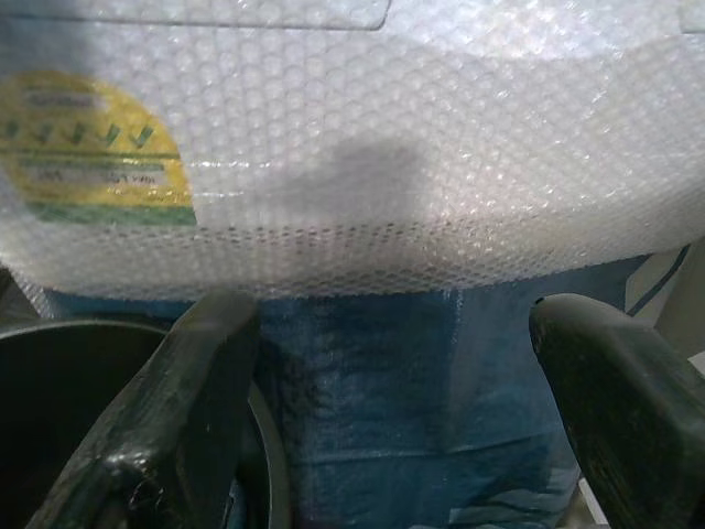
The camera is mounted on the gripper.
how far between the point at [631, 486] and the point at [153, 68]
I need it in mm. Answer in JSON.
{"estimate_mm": 202}

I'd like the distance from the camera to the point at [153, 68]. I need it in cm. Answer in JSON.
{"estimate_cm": 17.7}

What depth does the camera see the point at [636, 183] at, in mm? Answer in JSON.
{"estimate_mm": 265}

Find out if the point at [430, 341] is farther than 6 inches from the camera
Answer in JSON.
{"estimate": true}

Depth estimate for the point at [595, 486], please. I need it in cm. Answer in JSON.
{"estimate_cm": 7.7}

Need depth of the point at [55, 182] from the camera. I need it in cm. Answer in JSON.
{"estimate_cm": 21.2}

